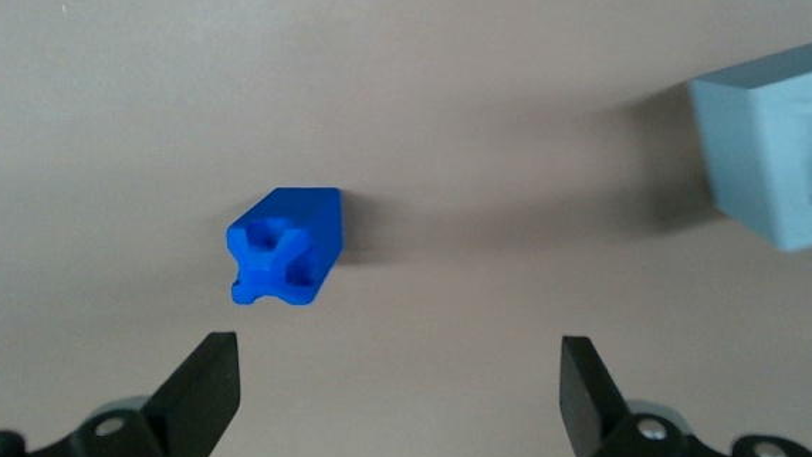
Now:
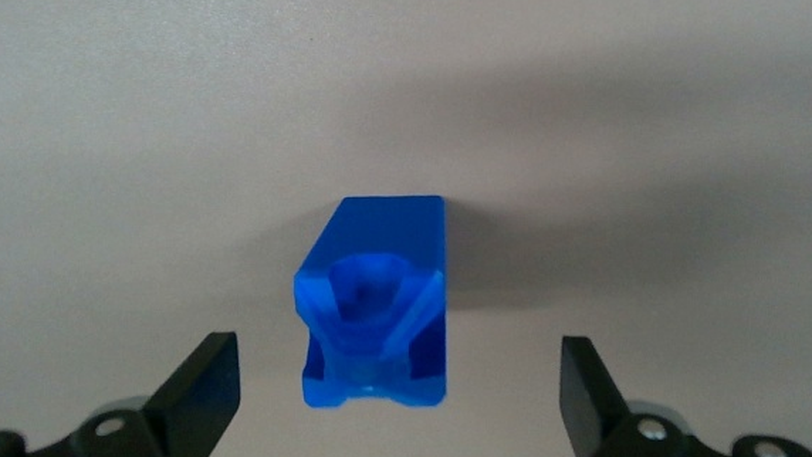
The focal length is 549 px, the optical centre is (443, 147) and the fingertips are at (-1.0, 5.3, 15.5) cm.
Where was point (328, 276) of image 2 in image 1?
[245, 228]
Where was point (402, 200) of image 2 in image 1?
[312, 190]
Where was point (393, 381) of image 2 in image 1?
[277, 285]
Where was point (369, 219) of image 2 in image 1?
[286, 200]
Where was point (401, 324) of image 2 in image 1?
[282, 254]
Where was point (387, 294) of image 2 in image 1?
[278, 240]
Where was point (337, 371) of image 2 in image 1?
[248, 280]
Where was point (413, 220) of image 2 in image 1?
[316, 202]
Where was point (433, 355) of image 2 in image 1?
[306, 275]
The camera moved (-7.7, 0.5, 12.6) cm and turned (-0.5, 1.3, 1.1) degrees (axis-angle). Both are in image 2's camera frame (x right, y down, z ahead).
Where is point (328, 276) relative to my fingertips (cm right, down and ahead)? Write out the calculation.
Same point in image 1: (245, 228)
Lens distortion: small
With the camera's turn undone = (245, 228) rotated by (0.5, -1.3, -1.1) degrees = (233, 228)
Disparity in x = 233 - 328 = -95 px
Pixels from centre = 233 - 443 = -210 px
Depth = (focal length * move right - pixels from centre * move ahead) / disparity = (549 * (-7.7) - (-210) * 12.6) / (-95) = (-4227.3 - (-2646)) / (-95) = -1581.3 / (-95) = 16.6 cm
Right of the camera = (x - centre x) * depth / focal length = (328 - 443) * 16.6 / 549 = -3.5 cm
Down from the camera = (y - centre y) * depth / focal length = (276 - 147) * 16.6 / 549 = 3.9 cm
Offset = (right, down, depth) - fingertips = (-3.5, 3.9, 16.6) - (-1.0, 5.3, 15.5) = (-2.5, -1.4, 1.1) cm
Would the fingertips close on that exact spot? maybe
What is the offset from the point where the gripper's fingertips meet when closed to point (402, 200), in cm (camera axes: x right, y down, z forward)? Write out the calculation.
Same point in image 1: (312, 190)
Lens distortion: small
With the camera's turn undone = (312, 190) rotated by (0.5, -1.3, -1.1) degrees = (300, 188)
Disparity in x = 300 - 402 = -102 px
Pixels from centre = 300 - 443 = -143 px
Depth = (focal length * move right - pixels from centre * move ahead) / disparity = (549 * (-7.7) - (-143) * 12.6) / (-102) = (-4227.3 - (-1801.8)) / (-102) = -2425.5 / (-102) = 23.8 cm
Right of the camera = (x - centre x) * depth / focal length = (402 - 443) * 23.8 / 549 = -1.8 cm
Down from the camera = (y - centre y) * depth / focal length = (200 - 147) * 23.8 / 549 = 2.3 cm
Offset = (right, down, depth) - fingertips = (-1.8, 2.3, 23.8) - (-1.0, 5.3, 15.5) = (-0.8, -3.0, 8.3) cm
Would the fingertips close on that exact spot? no
